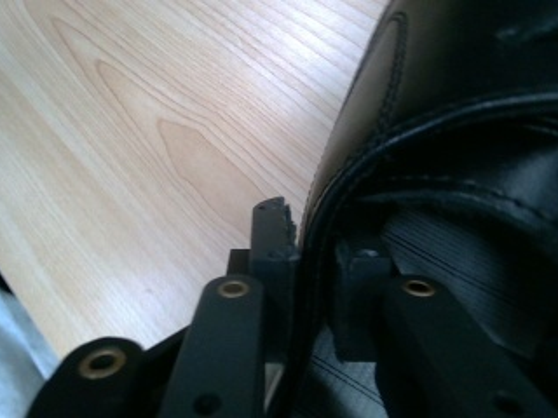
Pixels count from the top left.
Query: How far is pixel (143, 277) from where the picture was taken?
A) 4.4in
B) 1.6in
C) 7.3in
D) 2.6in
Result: C
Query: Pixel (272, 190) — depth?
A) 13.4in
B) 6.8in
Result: B
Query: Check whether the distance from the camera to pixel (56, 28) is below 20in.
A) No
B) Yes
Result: B
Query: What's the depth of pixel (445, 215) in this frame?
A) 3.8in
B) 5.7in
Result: B
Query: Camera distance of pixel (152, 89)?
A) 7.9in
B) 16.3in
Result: A
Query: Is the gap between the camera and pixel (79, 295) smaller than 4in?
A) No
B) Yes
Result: A
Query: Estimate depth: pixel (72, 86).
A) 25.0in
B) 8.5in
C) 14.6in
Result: B
